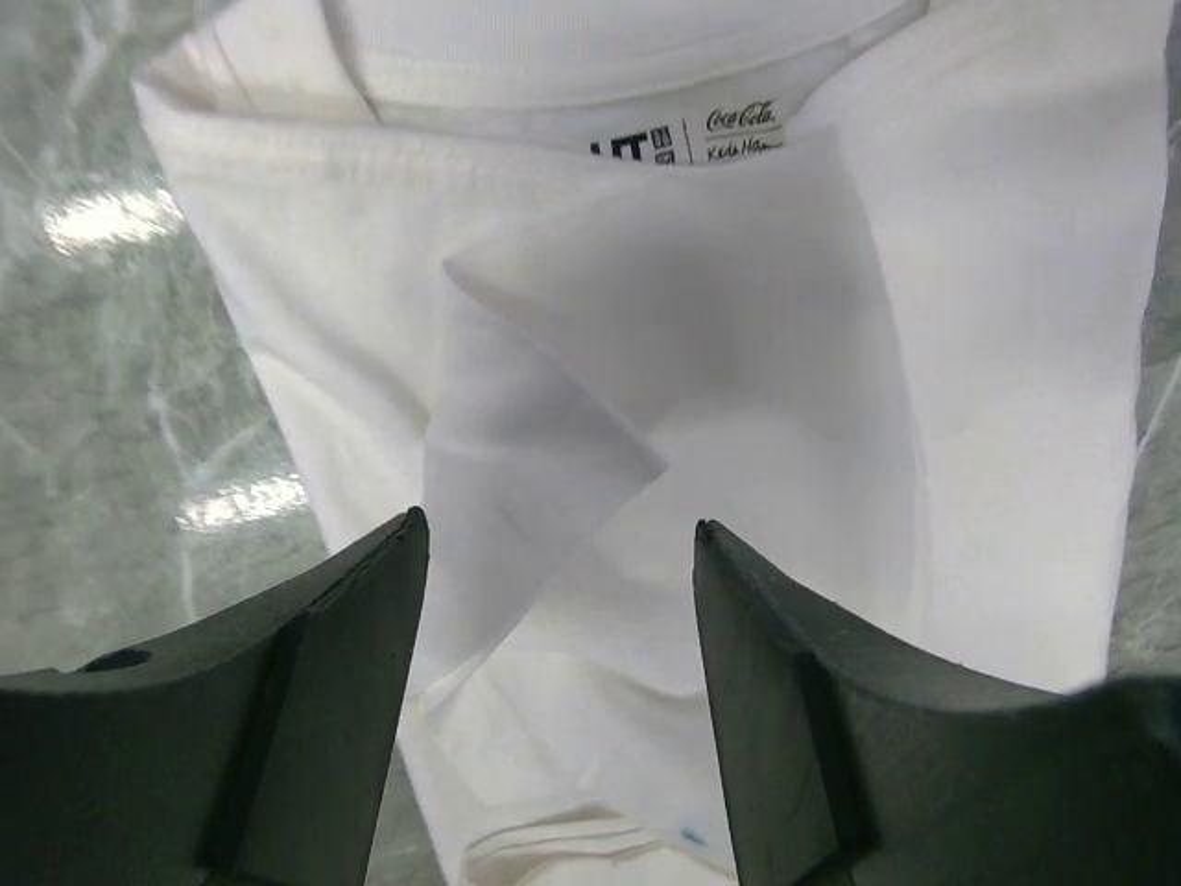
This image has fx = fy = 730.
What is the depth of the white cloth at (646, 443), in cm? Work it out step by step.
Physical span: about 25.9 cm
Opposite edges: (290, 443), (1133, 443)
Apparent span = 1133 - 290 = 843 px
Distance = focal length * physical span / apparent span = 730 * 25.9 / 843 = 22.4 cm
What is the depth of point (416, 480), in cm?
19.7
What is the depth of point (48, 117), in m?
0.160
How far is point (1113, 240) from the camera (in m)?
0.206
